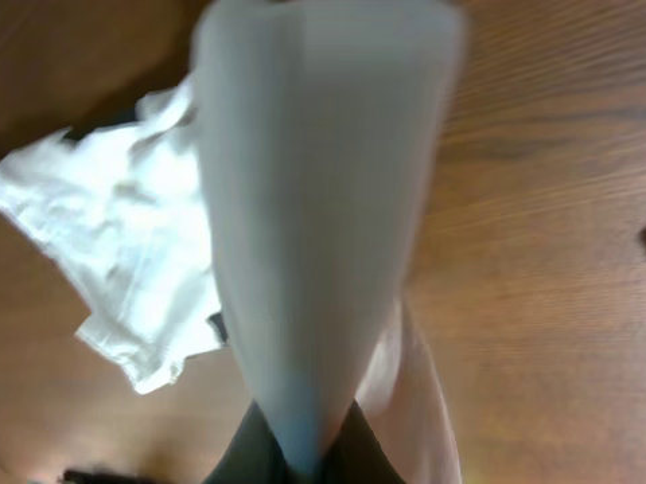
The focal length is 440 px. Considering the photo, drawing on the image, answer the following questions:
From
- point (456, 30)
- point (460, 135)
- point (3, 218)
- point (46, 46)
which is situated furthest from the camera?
point (3, 218)

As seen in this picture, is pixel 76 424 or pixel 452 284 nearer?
pixel 452 284

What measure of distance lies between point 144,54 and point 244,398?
0.942 ft

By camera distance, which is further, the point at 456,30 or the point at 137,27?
the point at 137,27

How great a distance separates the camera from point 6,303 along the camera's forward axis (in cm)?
48.5

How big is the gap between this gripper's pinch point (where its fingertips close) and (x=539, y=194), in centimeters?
15.9

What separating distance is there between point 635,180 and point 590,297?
0.203 ft

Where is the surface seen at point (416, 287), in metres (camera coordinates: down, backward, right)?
(0.026, -0.253, 0.053)

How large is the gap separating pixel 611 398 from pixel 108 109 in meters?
0.344

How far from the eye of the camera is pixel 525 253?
0.219 metres

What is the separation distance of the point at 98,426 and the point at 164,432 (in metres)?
0.142

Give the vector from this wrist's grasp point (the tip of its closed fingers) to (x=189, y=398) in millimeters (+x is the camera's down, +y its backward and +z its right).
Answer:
(121, -331, -128)

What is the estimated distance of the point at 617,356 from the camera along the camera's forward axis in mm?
228

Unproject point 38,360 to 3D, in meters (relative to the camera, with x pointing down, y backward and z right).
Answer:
(0.150, -0.532, -0.359)

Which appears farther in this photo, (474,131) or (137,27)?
(137,27)

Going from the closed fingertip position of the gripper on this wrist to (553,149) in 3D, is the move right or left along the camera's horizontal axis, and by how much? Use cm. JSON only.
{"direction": "right", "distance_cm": 10.3}

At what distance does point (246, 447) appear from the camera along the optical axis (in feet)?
0.206

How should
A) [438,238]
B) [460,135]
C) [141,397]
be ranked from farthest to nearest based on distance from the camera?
1. [141,397]
2. [438,238]
3. [460,135]

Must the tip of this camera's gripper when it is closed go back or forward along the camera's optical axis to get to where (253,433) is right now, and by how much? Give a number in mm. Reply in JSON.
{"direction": "back", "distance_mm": 28}

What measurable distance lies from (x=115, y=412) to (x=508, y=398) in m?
0.455

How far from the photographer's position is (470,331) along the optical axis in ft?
0.836

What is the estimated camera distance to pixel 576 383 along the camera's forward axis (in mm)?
246

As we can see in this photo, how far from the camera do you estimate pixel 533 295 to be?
0.229 m

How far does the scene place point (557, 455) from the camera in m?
0.277

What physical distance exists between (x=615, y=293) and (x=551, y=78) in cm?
10.7

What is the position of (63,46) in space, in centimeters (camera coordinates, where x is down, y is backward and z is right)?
(-12.4, -26.5, -16.3)

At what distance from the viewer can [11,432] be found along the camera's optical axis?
0.749 meters
